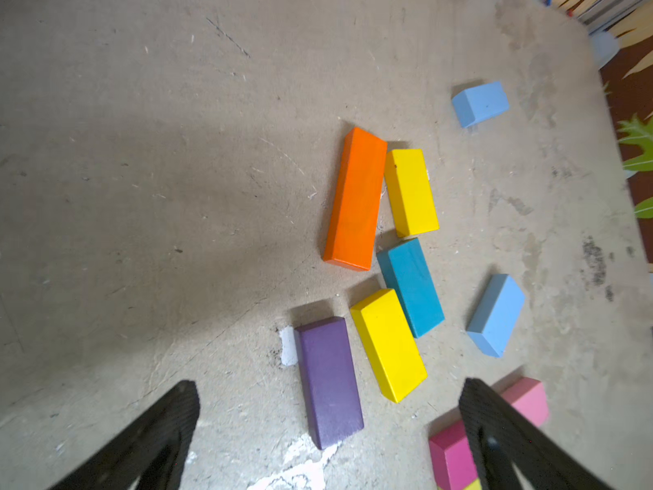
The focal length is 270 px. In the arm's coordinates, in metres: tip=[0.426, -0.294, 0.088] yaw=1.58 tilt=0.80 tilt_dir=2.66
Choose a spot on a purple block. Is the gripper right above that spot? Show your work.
Purple block: pixel (334, 415)
Going straight down, the gripper lands at: (279, 359)
Gap right in the picture: about 0.029 m
Gap up in the picture: about -0.027 m
Picture right, in the arm's axes = (cos(yaw), sin(yaw)) = (cos(1.58), sin(1.58)) = (-0.009, 1.000)
Picture up, in the arm's axes = (-sin(yaw), cos(yaw)) = (-1.000, -0.009)
Move = gap right * picture right + gap up * picture up = 0.029 * (-0.009, 1.000) + (-0.027) * (-1.000, -0.009) = (0.027, 0.029) m
New position = tip + move = (0.426, -0.294) + (0.027, 0.029) = (0.453, -0.265) m
Length of the move = sqrt(0.027^2 + 0.029^2) = 0.040 m
Lined up (within 0.02 m)? 0.040 >= 0.02, so no
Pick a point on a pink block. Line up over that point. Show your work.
Pink block: pixel (525, 395)
Going straight down, the gripper lands at: (279, 359)
Gap right in the picture: about 0.203 m
Gap up in the picture: about -0.039 m
Picture right, in the arm's axes = (cos(yaw), sin(yaw)) = (cos(1.58), sin(1.58)) = (-0.009, 1.000)
Picture up, in the arm's axes = (-sin(yaw), cos(yaw)) = (-1.000, -0.009)
Move = gap right * picture right + gap up * picture up = 0.203 * (-0.009, 1.000) + (-0.039) * (-1.000, -0.009) = (0.037, 0.203) m
New position = tip + move = (0.426, -0.294) + (0.037, 0.203) = (0.463, -0.091) m
Length of the move = sqrt(0.037^2 + 0.203^2) = 0.206 m
Lined up already (within 0.02 m)? 0.206 >= 0.02, so no
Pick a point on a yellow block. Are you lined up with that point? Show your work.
Yellow block: pixel (378, 315)
Going straight down, the gripper lands at: (279, 359)
Gap right in the picture: about 0.059 m
Gap up in the picture: about 0.023 m
Picture right, in the arm's axes = (cos(yaw), sin(yaw)) = (cos(1.58), sin(1.58)) = (-0.009, 1.000)
Picture up, in the arm's axes = (-sin(yaw), cos(yaw)) = (-1.000, -0.009)
Move = gap right * picture right + gap up * picture up = 0.059 * (-0.009, 1.000) + 0.023 * (-1.000, -0.009) = (-0.024, 0.059) m
New position = tip + move = (0.426, -0.294) + (-0.024, 0.059) = (0.402, -0.235) m
Length of the move = sqrt((-0.024)^2 + 0.059^2) = 0.064 m
Lined up (within 0.02 m)? 0.064 >= 0.02, so no
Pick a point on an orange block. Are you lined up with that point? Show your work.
Orange block: pixel (359, 184)
Going straight down, the gripper lands at: (279, 359)
Gap right in the picture: about 0.045 m
Gap up in the picture: about 0.103 m
Picture right, in the arm's axes = (cos(yaw), sin(yaw)) = (cos(1.58), sin(1.58)) = (-0.009, 1.000)
Picture up, in the arm's axes = (-sin(yaw), cos(yaw)) = (-1.000, -0.009)
Move = gap right * picture right + gap up * picture up = 0.045 * (-0.009, 1.000) + 0.103 * (-1.000, -0.009) = (-0.103, 0.044) m
New position = tip + move = (0.426, -0.294) + (-0.103, 0.044) = (0.323, -0.250) m
Length of the move = sqrt((-0.103)^2 + 0.044^2) = 0.112 m
Lined up (within 0.02 m)? 0.112 >= 0.02, so no
